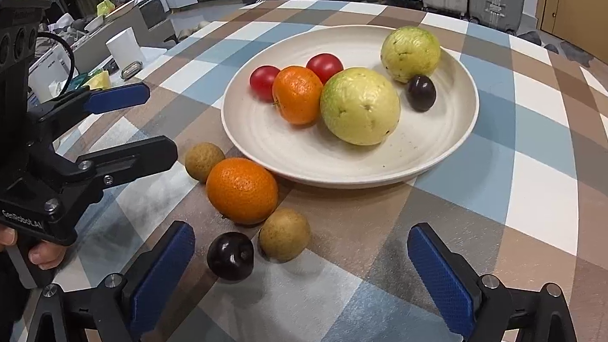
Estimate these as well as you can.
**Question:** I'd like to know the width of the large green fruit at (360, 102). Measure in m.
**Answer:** 0.053 m

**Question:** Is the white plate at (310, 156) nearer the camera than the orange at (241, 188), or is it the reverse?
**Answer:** The orange

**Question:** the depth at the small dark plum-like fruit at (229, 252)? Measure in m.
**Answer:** 0.131 m

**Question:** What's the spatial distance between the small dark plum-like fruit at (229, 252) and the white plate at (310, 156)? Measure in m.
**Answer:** 0.092 m

